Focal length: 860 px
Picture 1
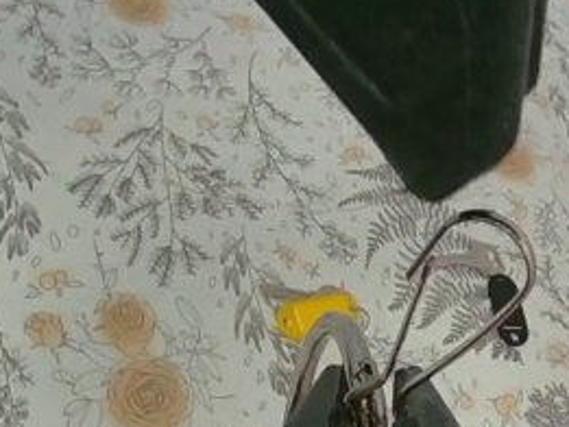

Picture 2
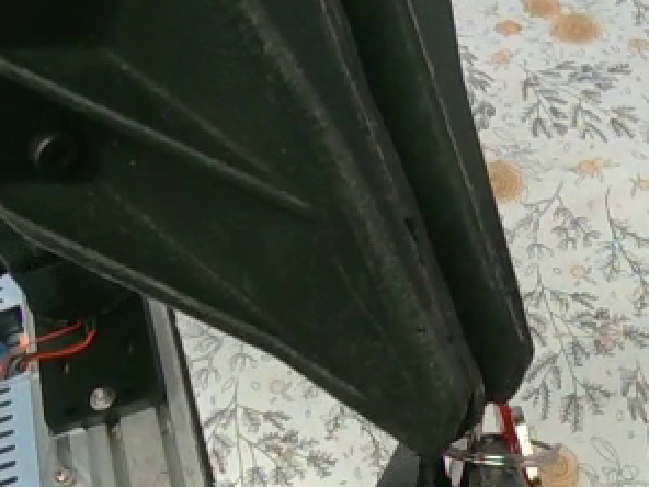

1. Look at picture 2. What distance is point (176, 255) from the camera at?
Around 0.131 metres
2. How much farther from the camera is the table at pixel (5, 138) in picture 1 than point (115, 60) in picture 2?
0.339 metres
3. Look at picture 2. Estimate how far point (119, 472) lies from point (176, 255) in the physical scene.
Around 0.407 metres
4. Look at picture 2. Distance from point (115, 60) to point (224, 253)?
Around 0.030 metres
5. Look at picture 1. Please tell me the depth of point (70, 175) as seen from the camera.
Around 0.465 metres
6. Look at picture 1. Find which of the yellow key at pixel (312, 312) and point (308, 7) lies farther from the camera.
The yellow key at pixel (312, 312)
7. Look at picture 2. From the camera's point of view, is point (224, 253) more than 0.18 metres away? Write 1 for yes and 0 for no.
0
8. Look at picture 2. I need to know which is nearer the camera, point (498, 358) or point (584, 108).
Point (498, 358)
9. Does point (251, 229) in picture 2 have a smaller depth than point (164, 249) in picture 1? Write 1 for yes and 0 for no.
1
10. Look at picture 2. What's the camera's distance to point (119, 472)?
Around 0.504 metres
